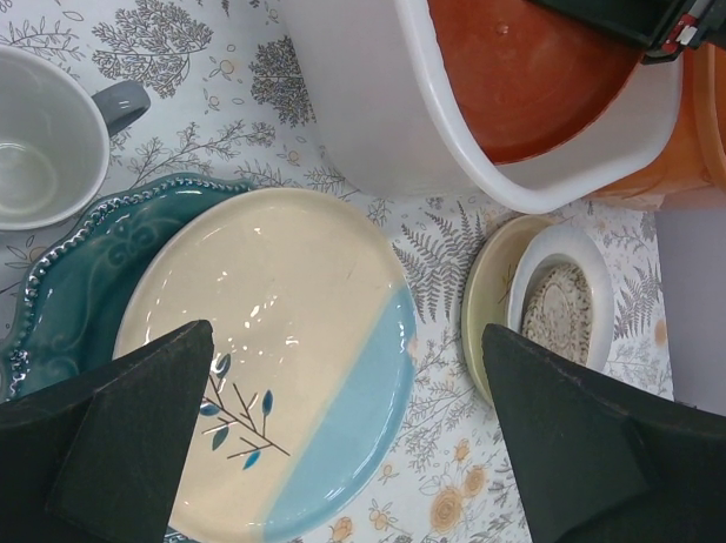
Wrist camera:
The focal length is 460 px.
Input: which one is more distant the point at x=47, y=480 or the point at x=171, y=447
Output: the point at x=171, y=447
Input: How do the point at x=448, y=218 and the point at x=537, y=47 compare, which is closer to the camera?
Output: the point at x=537, y=47
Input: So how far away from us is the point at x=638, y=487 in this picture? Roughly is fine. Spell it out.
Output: seven centimetres
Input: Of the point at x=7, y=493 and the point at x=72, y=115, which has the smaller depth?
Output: the point at x=7, y=493
